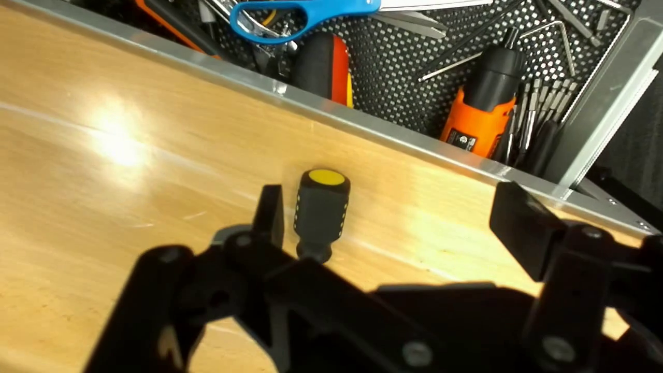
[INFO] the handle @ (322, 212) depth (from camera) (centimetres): 23
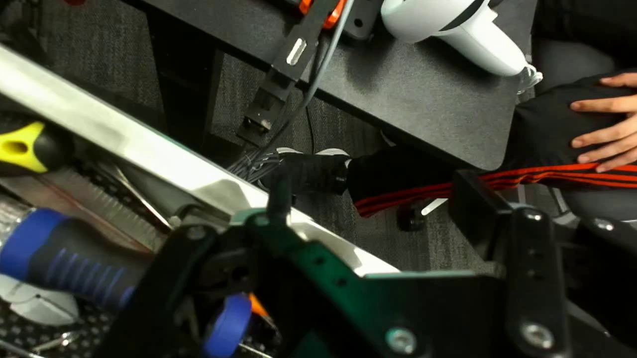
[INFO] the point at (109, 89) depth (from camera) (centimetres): 103
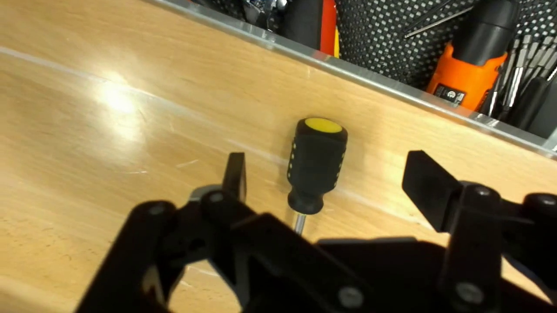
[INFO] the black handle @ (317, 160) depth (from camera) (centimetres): 19
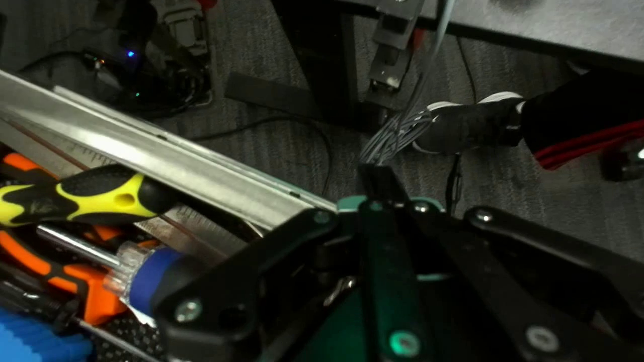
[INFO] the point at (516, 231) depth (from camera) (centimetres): 11
